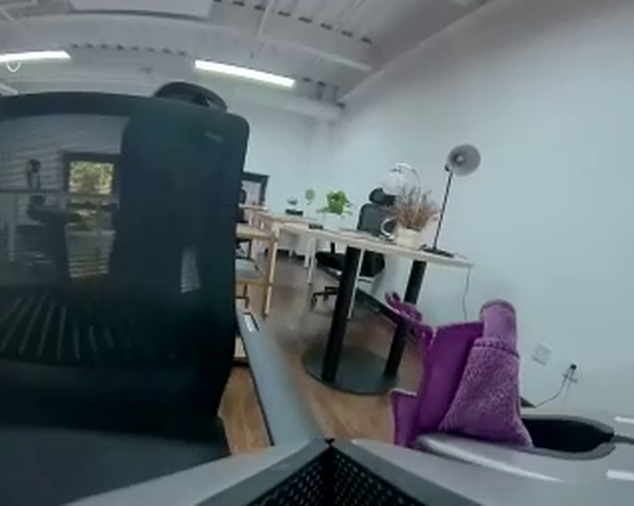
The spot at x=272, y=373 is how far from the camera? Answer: about 0.29 m
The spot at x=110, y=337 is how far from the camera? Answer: about 0.38 m
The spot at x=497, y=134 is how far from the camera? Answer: about 1.77 m
